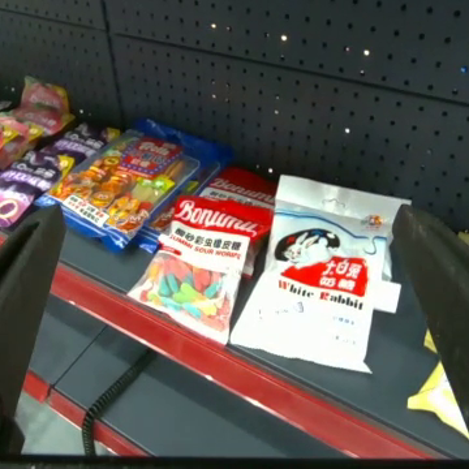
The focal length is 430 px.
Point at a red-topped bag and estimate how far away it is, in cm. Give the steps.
Position in the image: (188, 284)
Edges: (160, 244), (240, 274)
Size in the image = √((240 − 160)² + (274 − 244)²) = 85 px
Physical size ≈ 10.3 cm
Depth = focal length × physical size ÷ size in the image = 430 × 10.3 ÷ 85 = 52.1 cm
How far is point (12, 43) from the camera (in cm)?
78.2
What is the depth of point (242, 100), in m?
0.612
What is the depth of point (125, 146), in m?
0.661
